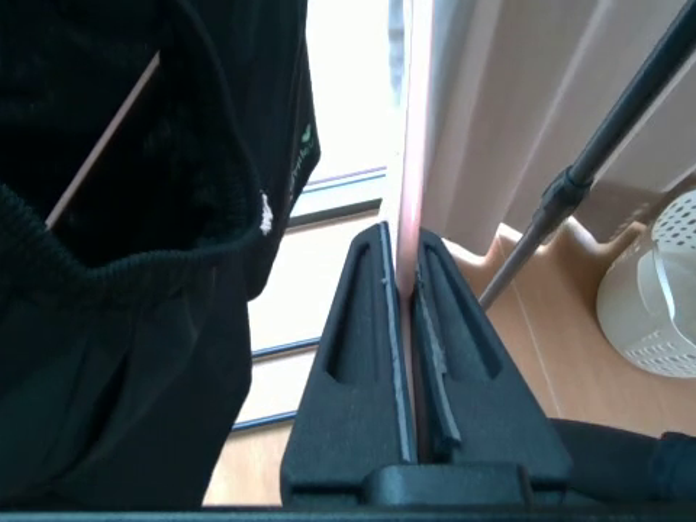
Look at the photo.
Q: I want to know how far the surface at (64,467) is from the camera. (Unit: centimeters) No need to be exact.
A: 22 cm.
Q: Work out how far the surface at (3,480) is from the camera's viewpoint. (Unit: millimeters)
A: 196 mm.
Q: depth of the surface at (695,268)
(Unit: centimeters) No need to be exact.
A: 108 cm.
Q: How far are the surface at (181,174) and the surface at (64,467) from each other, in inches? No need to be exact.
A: 7 in.
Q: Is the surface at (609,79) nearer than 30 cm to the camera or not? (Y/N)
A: N.
